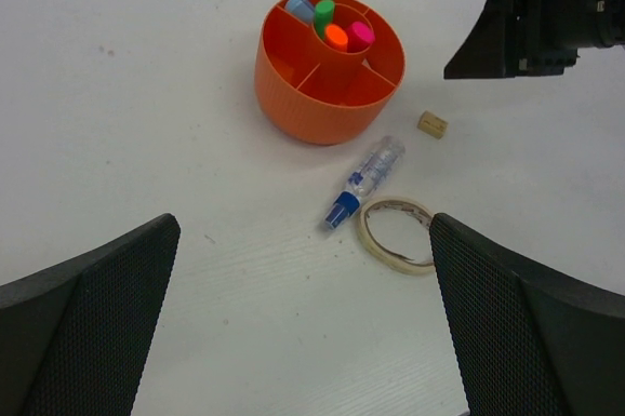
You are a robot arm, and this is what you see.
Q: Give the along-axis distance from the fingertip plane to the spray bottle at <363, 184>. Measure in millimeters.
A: 204 millimeters or so.
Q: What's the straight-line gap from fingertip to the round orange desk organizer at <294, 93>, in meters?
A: 0.256 meters.
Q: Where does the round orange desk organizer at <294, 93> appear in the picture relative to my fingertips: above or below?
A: The round orange desk organizer at <294, 93> appears above the fingertips in the picture.
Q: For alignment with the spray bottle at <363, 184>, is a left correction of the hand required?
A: No.
